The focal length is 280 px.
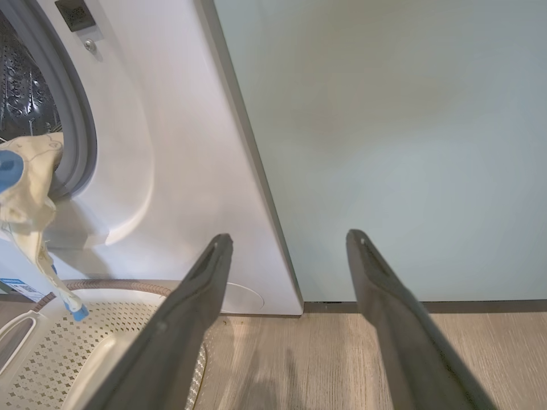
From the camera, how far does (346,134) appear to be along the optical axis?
0.223 m

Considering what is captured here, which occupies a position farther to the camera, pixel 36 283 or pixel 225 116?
pixel 36 283

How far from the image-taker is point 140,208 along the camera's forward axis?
1.119 feet

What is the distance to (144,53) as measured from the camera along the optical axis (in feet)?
0.657

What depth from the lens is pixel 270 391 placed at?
42.6 cm

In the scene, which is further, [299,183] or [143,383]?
[299,183]

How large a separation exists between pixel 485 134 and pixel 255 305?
392mm

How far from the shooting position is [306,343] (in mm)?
465

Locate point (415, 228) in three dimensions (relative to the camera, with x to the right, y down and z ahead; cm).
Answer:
(15.0, 2.5, 28.7)

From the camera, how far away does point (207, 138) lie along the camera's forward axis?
0.243m

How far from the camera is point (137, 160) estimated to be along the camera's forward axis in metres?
0.293

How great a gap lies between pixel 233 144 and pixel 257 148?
0.020m

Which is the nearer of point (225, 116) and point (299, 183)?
point (225, 116)

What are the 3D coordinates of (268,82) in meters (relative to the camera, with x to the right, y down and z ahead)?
(-0.004, -0.089, 0.204)

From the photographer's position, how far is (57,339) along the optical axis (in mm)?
494

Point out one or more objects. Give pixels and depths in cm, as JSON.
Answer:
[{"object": "clothes", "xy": [6, 182], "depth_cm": 30.3}, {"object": "basket", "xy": [68, 353], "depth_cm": 50.8}, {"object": "washing machine", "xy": [166, 142], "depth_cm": 25.4}]

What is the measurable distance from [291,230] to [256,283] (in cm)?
13.8

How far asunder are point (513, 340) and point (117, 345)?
2.270 feet
